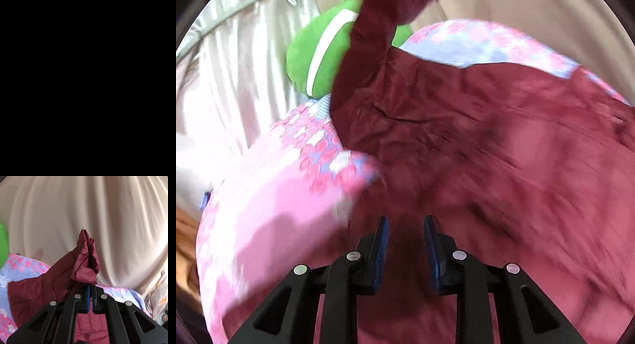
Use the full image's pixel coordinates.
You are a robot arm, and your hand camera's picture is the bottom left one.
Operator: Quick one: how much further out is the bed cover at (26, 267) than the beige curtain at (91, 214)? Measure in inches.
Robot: 1.9 inches
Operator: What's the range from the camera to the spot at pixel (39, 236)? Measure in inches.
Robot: 11.0 inches
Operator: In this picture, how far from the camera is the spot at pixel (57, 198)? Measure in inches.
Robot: 7.8 inches
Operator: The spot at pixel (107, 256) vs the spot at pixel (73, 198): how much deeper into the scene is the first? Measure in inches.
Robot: 5.6 inches
